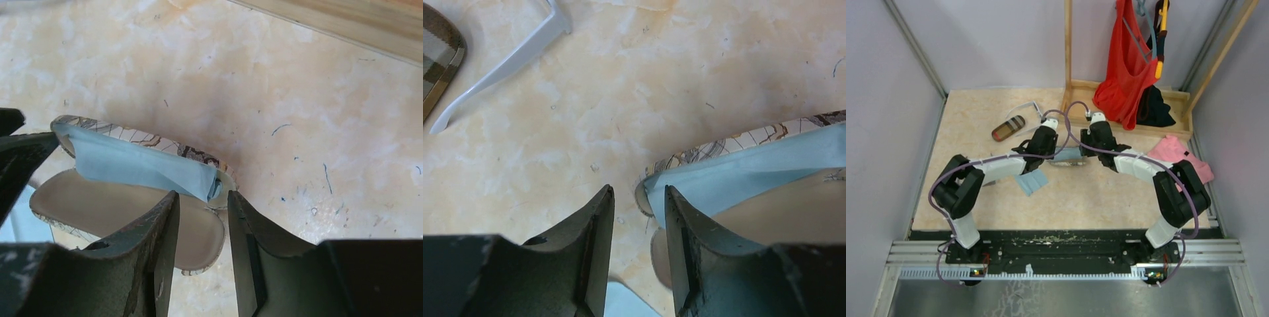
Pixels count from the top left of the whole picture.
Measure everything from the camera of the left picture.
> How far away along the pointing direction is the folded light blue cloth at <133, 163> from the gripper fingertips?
About 6.1 cm.
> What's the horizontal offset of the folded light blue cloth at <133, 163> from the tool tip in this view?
6.4 cm to the left.
